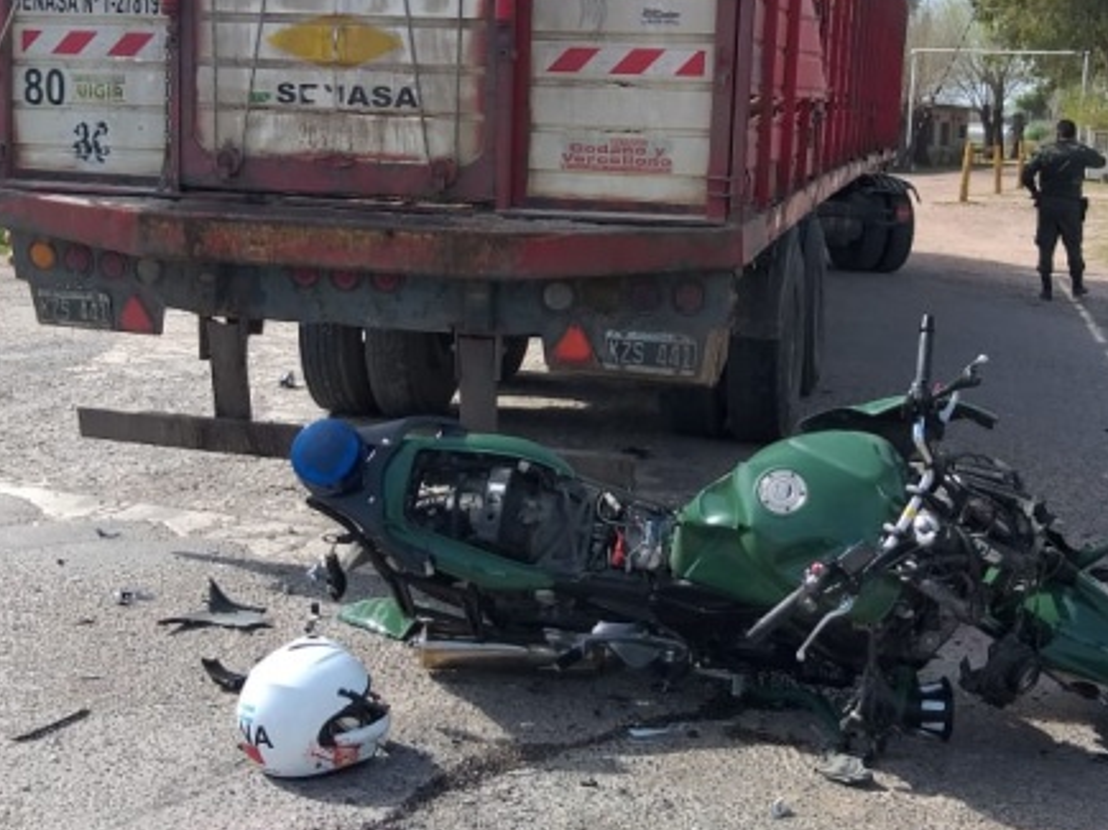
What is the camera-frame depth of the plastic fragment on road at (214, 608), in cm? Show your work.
Edge pixels: (158, 621), (271, 623)
Physical size across the view ≈ 37.2 cm
Size in pixels = sqrt((271 - 158)^2 + (623 - 621)^2) = 113 px
Focal length ≈ 1570 px
Distance = focal length * physical size / size in pixels = 1570 * 37.2 / 113 = 516.8 cm
